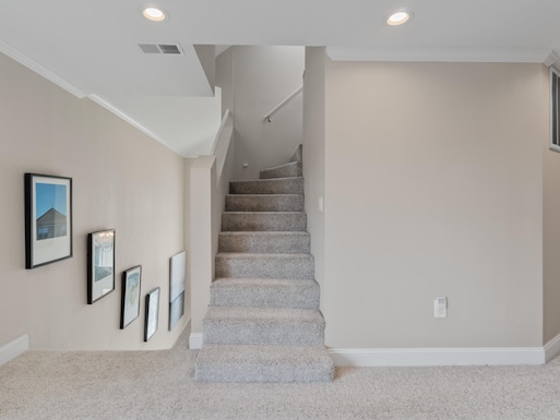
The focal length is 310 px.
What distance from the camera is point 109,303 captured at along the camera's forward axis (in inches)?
127

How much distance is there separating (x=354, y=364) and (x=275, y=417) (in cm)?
77

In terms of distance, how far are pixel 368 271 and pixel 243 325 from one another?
3.19ft

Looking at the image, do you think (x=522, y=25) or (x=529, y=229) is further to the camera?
(x=529, y=229)

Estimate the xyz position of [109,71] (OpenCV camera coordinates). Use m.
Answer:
(-1.34, -1.09, 2.32)

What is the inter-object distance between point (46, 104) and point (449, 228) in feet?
10.3

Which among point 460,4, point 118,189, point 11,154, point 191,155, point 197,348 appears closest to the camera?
point 460,4

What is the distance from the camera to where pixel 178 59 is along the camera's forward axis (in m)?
2.17

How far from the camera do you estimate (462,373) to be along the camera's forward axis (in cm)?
216

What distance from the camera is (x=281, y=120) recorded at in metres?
4.50

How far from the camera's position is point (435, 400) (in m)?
1.86

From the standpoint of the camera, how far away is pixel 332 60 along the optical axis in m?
2.18

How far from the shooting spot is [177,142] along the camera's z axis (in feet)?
15.6

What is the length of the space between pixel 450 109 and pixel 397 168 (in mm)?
563

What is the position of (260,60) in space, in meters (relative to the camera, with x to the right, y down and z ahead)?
(-0.30, -2.25, 4.56)

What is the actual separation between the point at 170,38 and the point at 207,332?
200cm

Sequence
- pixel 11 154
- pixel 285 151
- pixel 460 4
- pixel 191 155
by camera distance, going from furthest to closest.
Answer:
pixel 191 155, pixel 285 151, pixel 11 154, pixel 460 4

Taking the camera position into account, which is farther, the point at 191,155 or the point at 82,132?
the point at 191,155

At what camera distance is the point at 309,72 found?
2926 mm

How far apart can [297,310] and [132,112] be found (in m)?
2.75

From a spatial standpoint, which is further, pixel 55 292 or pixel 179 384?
pixel 55 292

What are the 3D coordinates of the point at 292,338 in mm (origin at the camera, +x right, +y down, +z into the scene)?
(80, 920, 2241)

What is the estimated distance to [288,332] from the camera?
2.24 m
